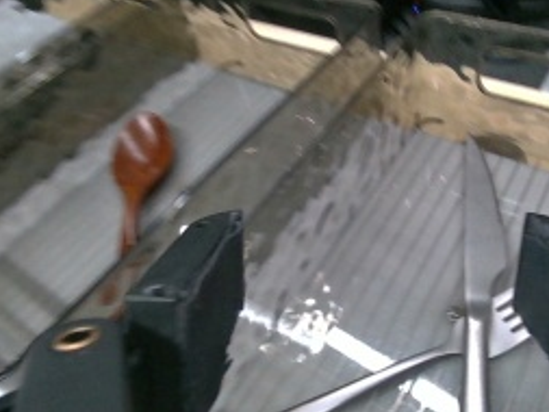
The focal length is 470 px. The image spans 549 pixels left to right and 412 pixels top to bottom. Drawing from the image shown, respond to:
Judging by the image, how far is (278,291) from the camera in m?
0.246

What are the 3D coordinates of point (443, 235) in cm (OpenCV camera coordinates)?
(9.2, 1.6, 24.7)

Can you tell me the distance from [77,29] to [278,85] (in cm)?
13.9

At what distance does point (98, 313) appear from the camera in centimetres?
18.6

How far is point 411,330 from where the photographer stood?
0.717 ft

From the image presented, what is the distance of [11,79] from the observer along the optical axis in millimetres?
308

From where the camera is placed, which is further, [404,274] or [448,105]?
[448,105]

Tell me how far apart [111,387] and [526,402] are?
0.189 m

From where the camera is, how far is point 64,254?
11.81 inches

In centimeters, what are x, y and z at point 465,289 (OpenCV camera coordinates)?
(9.5, 4.2, 22.4)

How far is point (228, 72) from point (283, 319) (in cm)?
22.7

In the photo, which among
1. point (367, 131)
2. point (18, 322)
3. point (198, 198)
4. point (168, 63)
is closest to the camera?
point (198, 198)

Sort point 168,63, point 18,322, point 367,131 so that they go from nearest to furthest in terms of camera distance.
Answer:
point 367,131
point 18,322
point 168,63

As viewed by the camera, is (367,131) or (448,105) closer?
(367,131)

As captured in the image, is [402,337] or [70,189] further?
[70,189]

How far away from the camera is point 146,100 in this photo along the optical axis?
1.216 ft

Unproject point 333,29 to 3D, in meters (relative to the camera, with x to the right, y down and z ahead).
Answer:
(0.040, -0.119, 0.315)

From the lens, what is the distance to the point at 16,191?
338 mm

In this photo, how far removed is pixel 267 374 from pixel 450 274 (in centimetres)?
10.3

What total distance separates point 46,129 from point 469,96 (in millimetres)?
275

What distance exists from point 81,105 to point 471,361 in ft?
0.970

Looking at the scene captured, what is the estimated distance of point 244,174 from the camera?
22.4cm

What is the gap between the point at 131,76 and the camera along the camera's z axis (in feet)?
1.178
